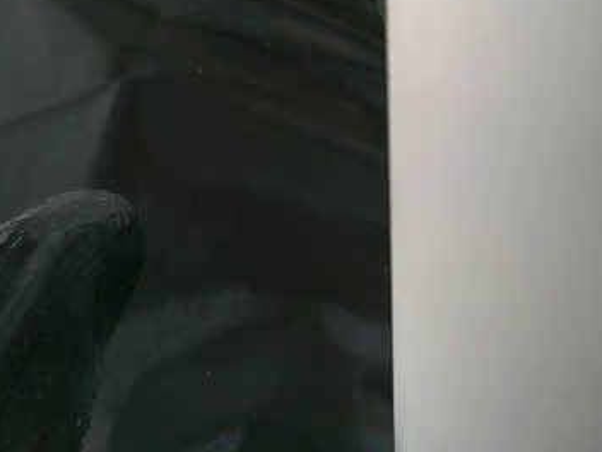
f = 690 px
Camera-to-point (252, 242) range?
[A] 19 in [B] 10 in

[B] 10 in

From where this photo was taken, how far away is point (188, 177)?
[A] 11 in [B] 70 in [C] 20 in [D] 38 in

[A] 11 in

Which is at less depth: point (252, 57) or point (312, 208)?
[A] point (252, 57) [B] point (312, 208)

[B] point (312, 208)

